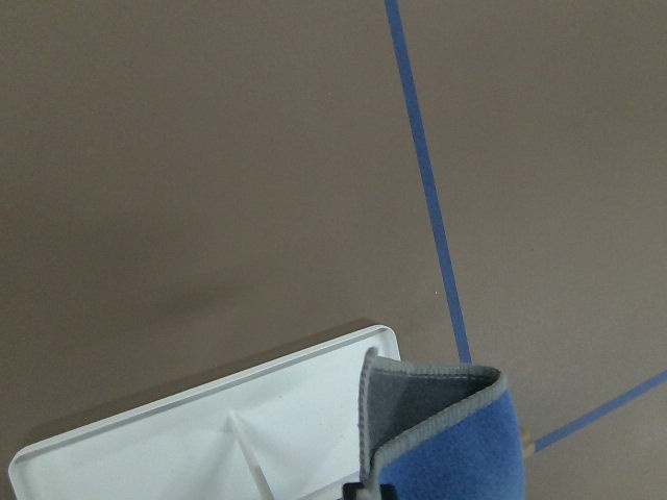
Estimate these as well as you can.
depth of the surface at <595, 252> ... 0.40 metres
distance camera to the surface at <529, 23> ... 0.36 metres
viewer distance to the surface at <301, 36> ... 0.30 metres
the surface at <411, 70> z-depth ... 0.33 metres
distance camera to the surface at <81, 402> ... 0.27 metres
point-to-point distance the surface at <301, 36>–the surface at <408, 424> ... 0.24 metres
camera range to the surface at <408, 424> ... 0.16 metres
